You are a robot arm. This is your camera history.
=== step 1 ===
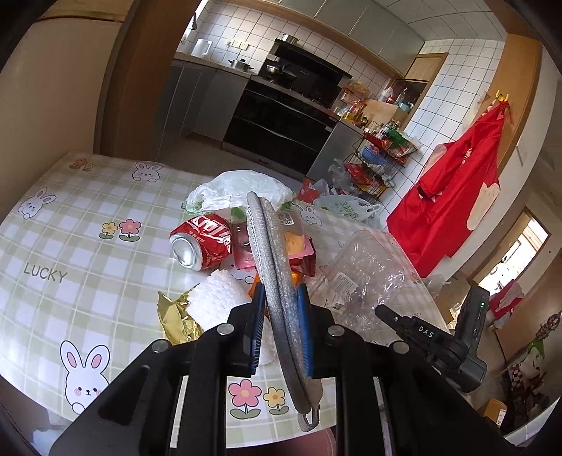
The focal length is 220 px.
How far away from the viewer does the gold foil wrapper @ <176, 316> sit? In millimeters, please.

216 millimeters from the camera.

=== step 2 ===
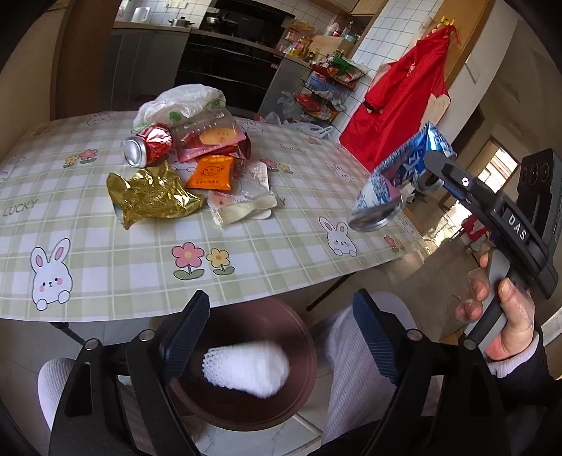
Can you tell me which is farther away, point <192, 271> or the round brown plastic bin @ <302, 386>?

The round brown plastic bin @ <302, 386>.

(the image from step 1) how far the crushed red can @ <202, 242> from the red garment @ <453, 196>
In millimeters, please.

Close to 978 millimeters.

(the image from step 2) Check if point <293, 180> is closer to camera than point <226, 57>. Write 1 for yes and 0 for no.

1

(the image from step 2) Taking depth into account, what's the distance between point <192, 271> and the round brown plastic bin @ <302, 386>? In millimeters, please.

Approximately 270 millimeters.

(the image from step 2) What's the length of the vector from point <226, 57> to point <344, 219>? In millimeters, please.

It's about 1936 millimeters.

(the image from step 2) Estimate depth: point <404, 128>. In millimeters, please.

It's roughly 801 millimeters from the lens.

